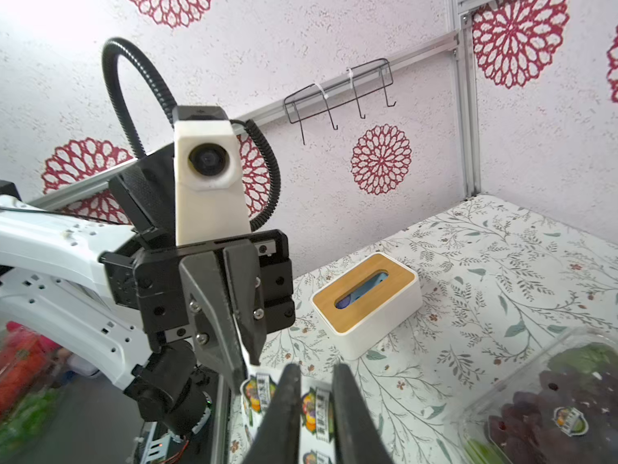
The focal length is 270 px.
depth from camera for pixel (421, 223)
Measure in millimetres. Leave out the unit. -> 712
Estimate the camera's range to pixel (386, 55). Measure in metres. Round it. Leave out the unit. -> 0.61
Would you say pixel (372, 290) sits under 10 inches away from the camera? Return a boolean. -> False
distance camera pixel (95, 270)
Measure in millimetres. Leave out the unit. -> 277
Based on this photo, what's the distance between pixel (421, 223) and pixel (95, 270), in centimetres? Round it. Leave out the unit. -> 67
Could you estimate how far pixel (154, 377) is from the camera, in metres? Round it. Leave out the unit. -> 0.39
